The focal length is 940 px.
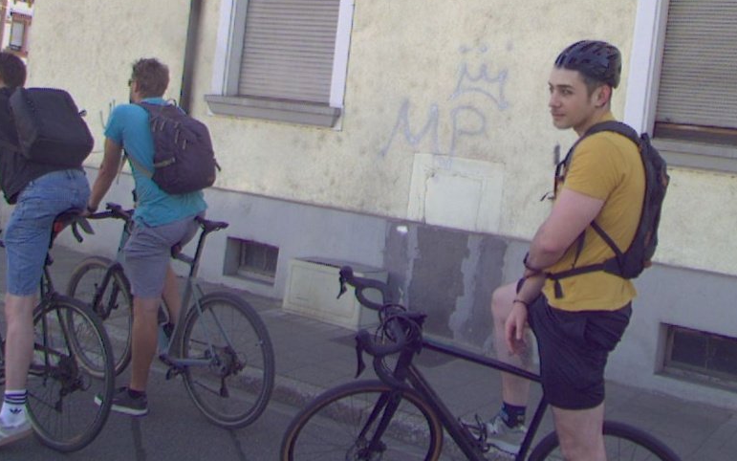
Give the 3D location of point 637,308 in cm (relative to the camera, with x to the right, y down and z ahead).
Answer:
(98, 27, 342)

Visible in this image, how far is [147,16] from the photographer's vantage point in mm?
9382

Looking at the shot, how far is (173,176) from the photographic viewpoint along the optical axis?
4.95 meters

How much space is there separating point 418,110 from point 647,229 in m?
4.64

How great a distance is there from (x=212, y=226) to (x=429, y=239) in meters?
2.70

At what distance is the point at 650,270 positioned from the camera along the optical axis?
3.26 m

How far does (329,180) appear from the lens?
26.8ft

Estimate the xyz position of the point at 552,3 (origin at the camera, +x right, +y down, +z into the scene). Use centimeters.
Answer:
(140, -167, 705)

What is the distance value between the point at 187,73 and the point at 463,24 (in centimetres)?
288

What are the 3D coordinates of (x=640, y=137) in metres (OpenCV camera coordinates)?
(0.94, -0.31, 3.23)

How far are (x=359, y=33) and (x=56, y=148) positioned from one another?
415 cm

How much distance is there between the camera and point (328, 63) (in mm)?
8372

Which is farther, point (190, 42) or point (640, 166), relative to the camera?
point (190, 42)

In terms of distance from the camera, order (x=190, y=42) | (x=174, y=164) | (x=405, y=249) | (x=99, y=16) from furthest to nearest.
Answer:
(x=99, y=16), (x=190, y=42), (x=405, y=249), (x=174, y=164)

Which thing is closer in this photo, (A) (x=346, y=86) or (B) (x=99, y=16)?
(A) (x=346, y=86)

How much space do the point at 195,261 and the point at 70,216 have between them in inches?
34.3

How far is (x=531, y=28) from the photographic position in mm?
7136

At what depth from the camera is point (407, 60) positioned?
7765 mm

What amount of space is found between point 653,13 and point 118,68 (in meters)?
5.48

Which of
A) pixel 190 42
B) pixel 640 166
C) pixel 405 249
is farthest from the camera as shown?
pixel 190 42

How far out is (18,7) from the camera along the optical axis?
220ft

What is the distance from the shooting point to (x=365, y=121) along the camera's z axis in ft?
26.1
